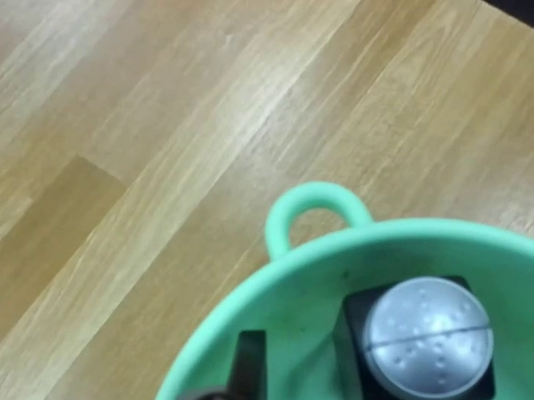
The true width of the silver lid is 3.4cm.
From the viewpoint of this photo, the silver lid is 14.9cm away.
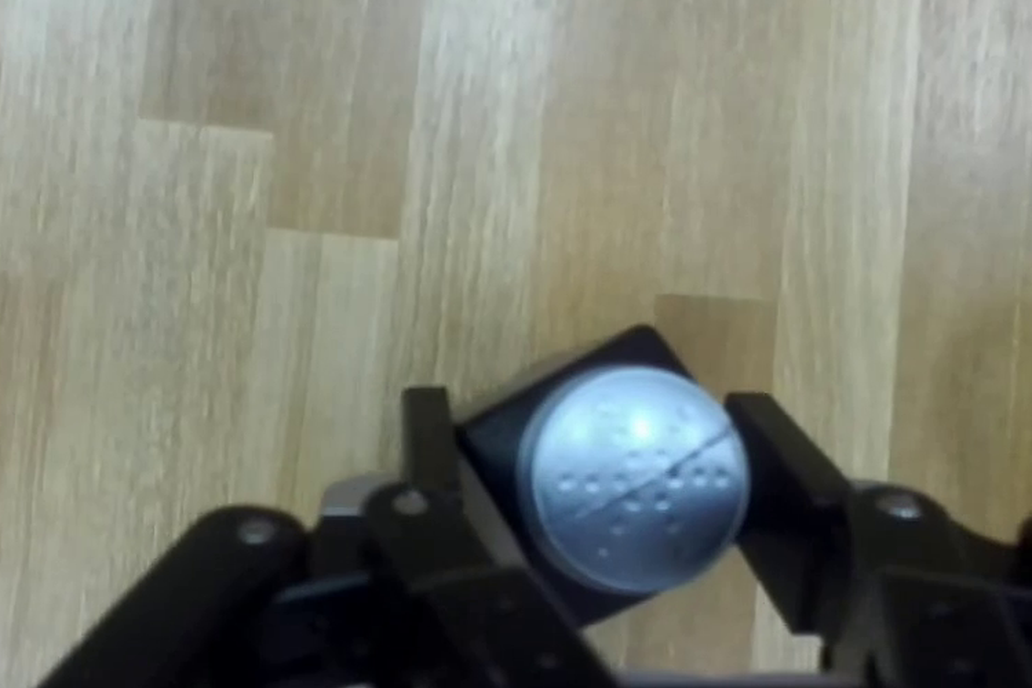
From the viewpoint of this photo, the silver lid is 14.2cm away.
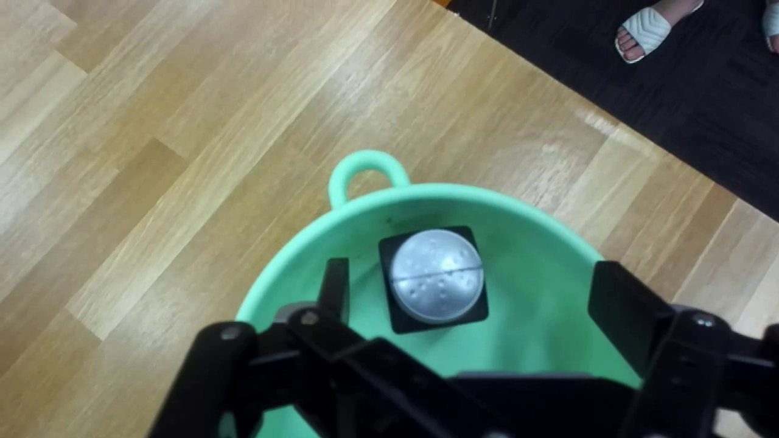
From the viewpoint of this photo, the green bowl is 19.9cm away.
